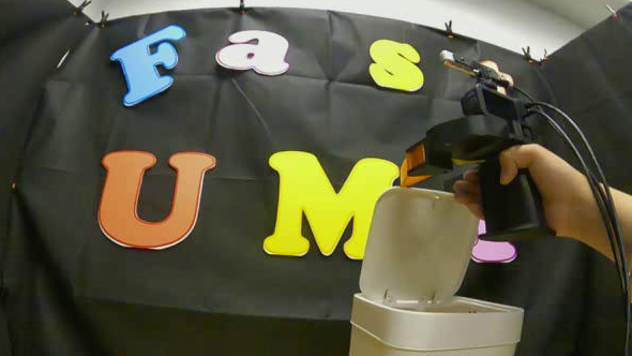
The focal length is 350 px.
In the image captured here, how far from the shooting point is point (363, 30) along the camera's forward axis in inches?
43.17

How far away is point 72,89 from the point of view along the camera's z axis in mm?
796

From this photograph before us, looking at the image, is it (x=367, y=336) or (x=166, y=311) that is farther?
(x=166, y=311)

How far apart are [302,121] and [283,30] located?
425 mm

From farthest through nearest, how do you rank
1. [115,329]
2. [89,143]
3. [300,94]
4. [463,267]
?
[300,94]
[89,143]
[115,329]
[463,267]

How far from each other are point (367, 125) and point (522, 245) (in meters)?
0.594

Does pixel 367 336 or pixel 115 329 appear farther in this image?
pixel 115 329

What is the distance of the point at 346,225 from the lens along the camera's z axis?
83.2 cm

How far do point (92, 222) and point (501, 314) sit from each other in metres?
0.838

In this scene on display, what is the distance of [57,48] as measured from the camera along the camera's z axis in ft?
2.565

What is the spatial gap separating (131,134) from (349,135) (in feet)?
1.903

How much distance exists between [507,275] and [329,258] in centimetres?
53.1

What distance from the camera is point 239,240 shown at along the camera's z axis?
0.774m

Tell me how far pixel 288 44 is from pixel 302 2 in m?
0.292

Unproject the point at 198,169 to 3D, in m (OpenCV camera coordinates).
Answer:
(-0.288, -0.031, 0.824)

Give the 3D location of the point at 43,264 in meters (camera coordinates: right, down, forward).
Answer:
(-0.655, 0.197, 0.612)

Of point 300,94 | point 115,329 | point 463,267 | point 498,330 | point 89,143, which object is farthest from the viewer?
point 300,94

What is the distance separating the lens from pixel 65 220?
0.665m

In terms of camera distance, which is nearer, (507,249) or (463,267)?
(463,267)

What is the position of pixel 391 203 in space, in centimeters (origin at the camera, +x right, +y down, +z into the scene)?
(10.6, 3.6, 47.1)

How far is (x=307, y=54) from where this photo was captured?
1.030 metres

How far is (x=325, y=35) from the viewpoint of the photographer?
41.77 inches

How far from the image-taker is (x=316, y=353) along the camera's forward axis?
0.692 metres
